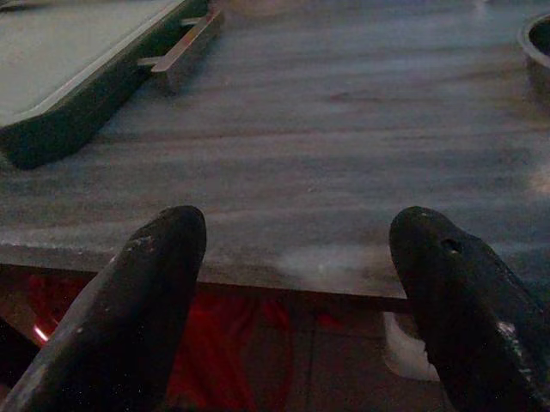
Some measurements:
The z-distance from the camera to the tabletop located at (x=326, y=146) is 16.7 cm.
The distance separating the tabletop located at (x=326, y=146) and the spot at (x=102, y=166) is roughly 10.6 cm.
The spot at (x=400, y=219) is at a depth of 10.6 cm.
Measured from the camera, the spot at (x=169, y=152) is 17.1 cm away.
As far as I can tell, the spot at (x=15, y=239) is 13.5 cm from the camera.
The real-world distance between the spot at (x=400, y=219) and the spot at (x=430, y=98) is approximately 11.5 cm.
